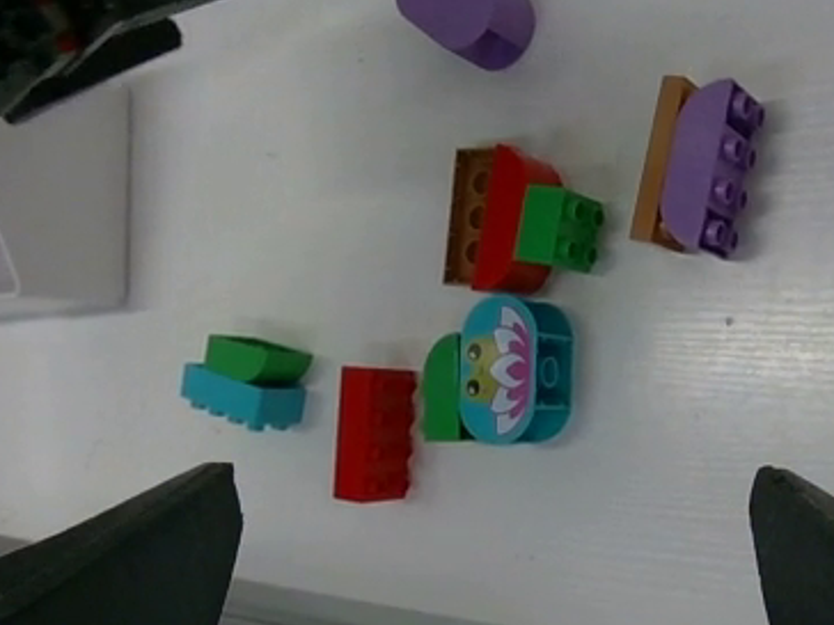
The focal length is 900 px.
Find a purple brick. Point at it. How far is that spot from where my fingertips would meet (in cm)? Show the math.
Where the fingertips would meet: pixel (490, 489), depth ≈ 14.9 cm
Purple brick: pixel (713, 156), depth ≈ 32.5 cm
Ahead = object depth − fingertip depth = 32.5 − 14.9 = 17.6 cm
Right of the fingertips ≈ 7.4 cm
Down from the fingertips ≈ -9.8 cm
Straight-line distance = √(ahead² + right² + down²) = √(17.6² + 7.4² + (-9.8)²) = 21.5 cm
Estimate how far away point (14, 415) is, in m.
0.642
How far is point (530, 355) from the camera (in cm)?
36.7
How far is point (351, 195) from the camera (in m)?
0.466
